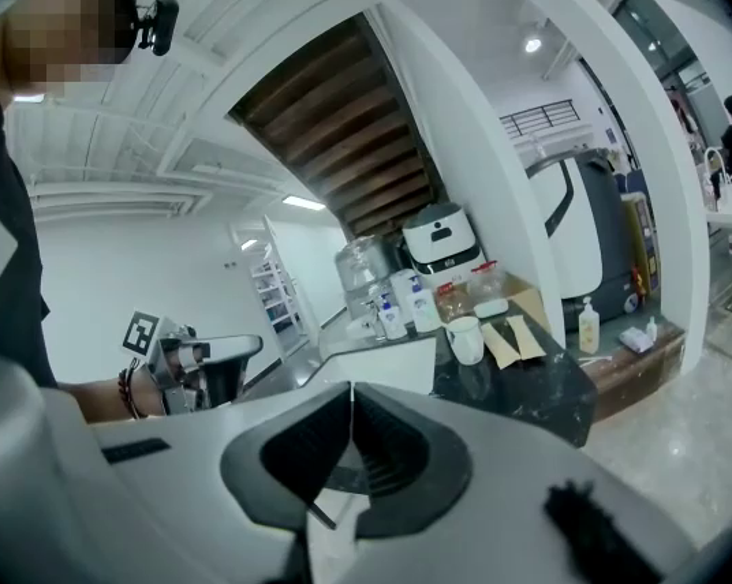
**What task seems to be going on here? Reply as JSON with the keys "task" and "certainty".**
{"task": "a person appears to be using hand-held grippers near a table of household items, perhaps to handle or tidy them", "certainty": "low"}

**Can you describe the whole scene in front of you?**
Your gripper's black jaws are at the bottom of the view, and a person in dark clothing stands at the left with a gripper-like device that has a square black-and-white marker on it. Beyond is a dark table holding pump bottles, a white mug, clear jars with red lids and a white and black appliance. The room has white walls and pillars, with the underside of a wooden staircase overhead.

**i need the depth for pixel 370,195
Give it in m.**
2.47

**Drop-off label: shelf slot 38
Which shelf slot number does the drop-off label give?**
Slot 38

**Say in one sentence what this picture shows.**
A wide-angle view past a gripper's black jaws shows a dark table with a white mug, pump bottles and jars, with a person at the left and a wooden staircase above.

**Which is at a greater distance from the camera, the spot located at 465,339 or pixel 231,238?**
pixel 231,238

